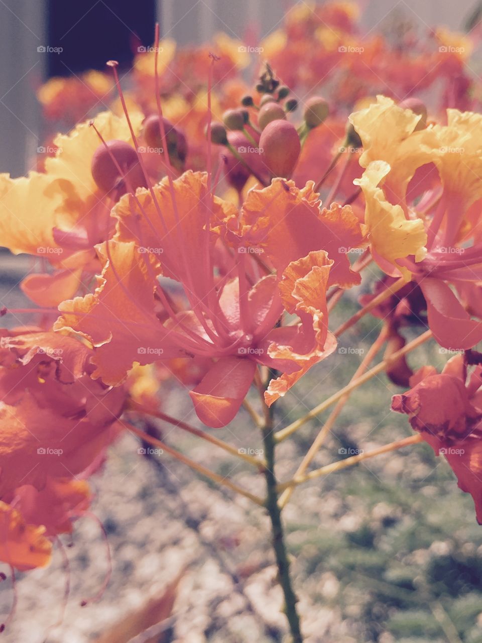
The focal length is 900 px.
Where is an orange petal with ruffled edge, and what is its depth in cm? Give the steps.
Position in the image: (312, 318)
Endpoints: (270, 404), (318, 251)
Apparent span = √((318 − 270)² + (404 − 251)²) = 160 px
Physical span ≈ 2.4 cm
Depth = focal length × physical span / apparent span = 900 × 2.4 / 160 = 13.5 cm
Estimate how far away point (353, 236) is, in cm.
13.8
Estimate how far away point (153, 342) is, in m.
0.15
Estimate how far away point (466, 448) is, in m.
0.15
